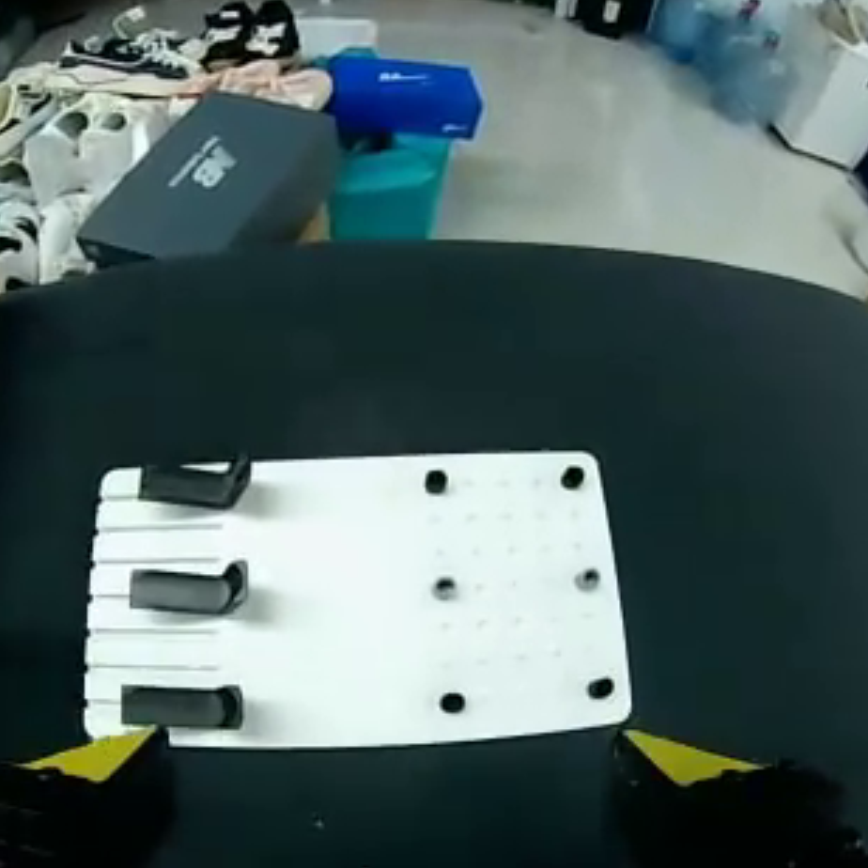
[request] Along the viewing direction, how far away is the board? Tell me briefly.
[reply] Looks like 31.1 centimetres.
[request] For my lab report, what is the width of the board? Tell me briefly.
[reply] roughly 16.0 centimetres
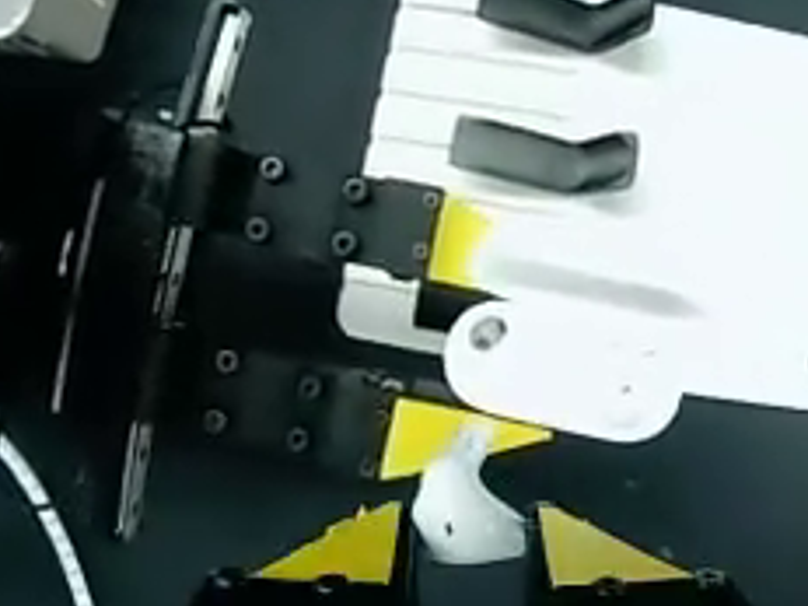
[request] Along the viewing direction, how far away is the case? Tell me briefly.
[reply] Looks like 14.8 centimetres.
[request] For my lab report, what is the width of the case? Tell me briefly.
[reply] roughly 2.4 centimetres
